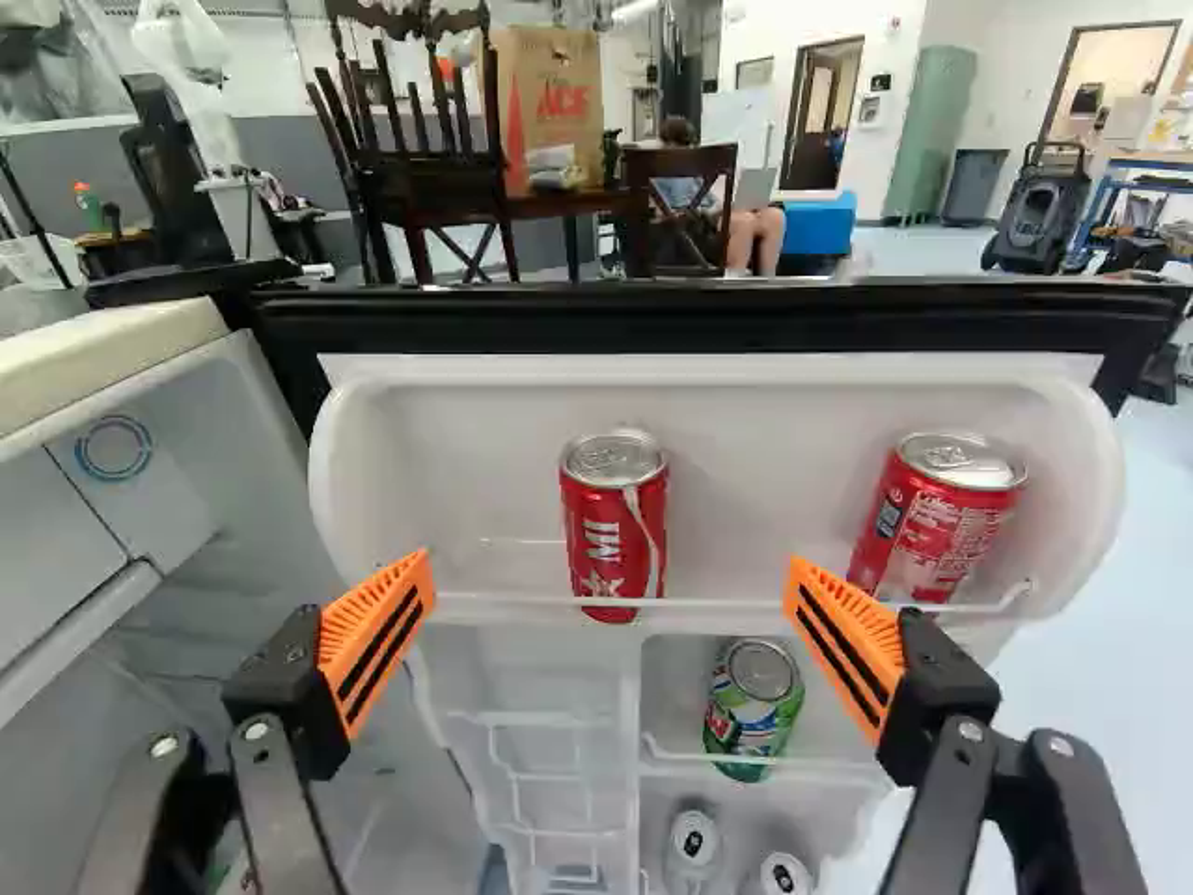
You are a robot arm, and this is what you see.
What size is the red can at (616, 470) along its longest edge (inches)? 3.5 in
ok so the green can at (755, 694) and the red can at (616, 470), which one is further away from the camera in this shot the green can
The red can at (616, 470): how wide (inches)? 1.9 in
